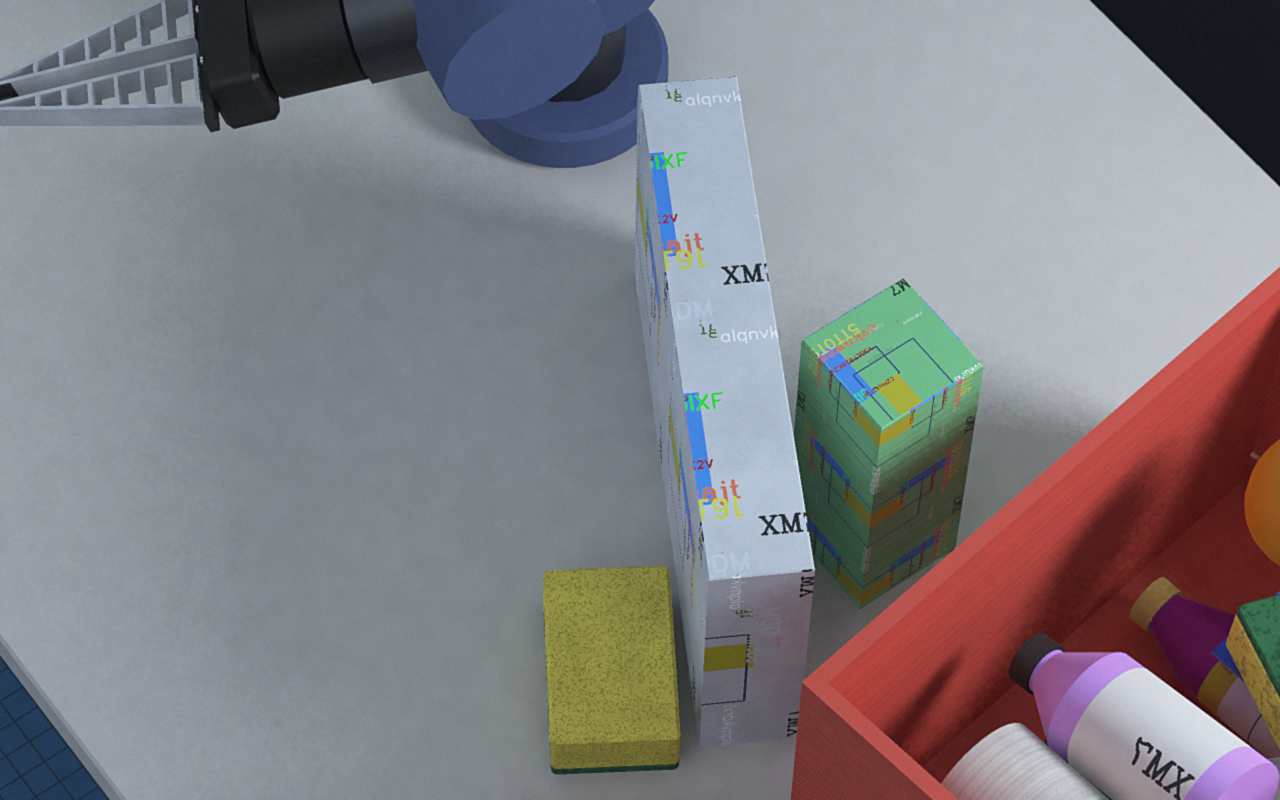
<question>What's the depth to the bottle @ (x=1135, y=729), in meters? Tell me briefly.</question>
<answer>The depth is 2.04 m.</answer>
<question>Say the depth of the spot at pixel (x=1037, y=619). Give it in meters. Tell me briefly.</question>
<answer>Depth: 2.21 m.</answer>
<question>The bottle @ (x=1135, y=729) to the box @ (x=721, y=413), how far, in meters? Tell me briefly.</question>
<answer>It comes to 0.28 m.</answer>
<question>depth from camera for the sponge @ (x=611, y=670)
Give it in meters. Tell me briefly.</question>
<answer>Roughly 2.22 m from the viewpoint.</answer>
